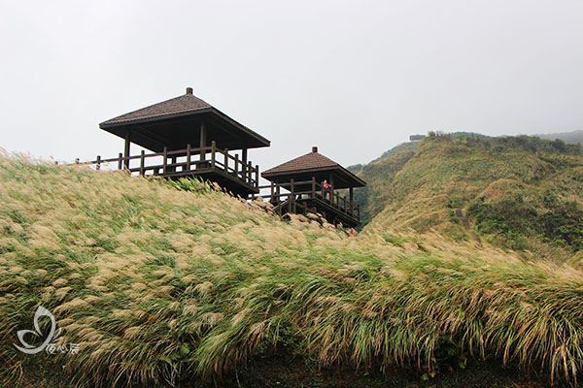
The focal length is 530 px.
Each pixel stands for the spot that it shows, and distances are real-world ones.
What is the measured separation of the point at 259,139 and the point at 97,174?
8.10m

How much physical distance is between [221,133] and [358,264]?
14.5m

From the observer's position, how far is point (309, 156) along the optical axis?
2644cm

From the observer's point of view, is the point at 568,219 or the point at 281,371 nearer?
the point at 281,371

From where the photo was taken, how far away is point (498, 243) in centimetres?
3112

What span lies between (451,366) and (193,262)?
12.2 feet

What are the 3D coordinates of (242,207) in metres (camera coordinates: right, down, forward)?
(-1.09, 0.29, 11.81)

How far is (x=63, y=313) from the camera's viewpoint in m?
7.54

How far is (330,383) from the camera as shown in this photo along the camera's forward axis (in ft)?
20.5

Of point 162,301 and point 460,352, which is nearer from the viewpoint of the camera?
point 460,352

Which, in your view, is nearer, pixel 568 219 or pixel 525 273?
pixel 525 273

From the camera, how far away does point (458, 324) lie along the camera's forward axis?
19.5 ft

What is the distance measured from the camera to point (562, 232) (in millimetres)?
34000

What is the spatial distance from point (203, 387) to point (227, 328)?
2.52ft

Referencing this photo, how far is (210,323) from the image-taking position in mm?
6633

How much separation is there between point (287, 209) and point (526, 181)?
3390cm

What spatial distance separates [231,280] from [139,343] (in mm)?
1419

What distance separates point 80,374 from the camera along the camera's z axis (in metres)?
6.84

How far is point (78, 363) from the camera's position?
6789 millimetres

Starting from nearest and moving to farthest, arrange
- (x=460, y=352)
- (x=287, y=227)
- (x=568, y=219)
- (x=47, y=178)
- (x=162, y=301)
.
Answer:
(x=460, y=352) → (x=162, y=301) → (x=287, y=227) → (x=47, y=178) → (x=568, y=219)

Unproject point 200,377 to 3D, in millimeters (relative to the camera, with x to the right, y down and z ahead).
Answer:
(-1109, 2249, 6480)

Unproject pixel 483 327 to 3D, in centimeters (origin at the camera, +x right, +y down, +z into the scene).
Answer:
(216, 150, 598)

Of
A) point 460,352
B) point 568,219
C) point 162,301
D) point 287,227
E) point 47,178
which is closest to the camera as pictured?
point 460,352
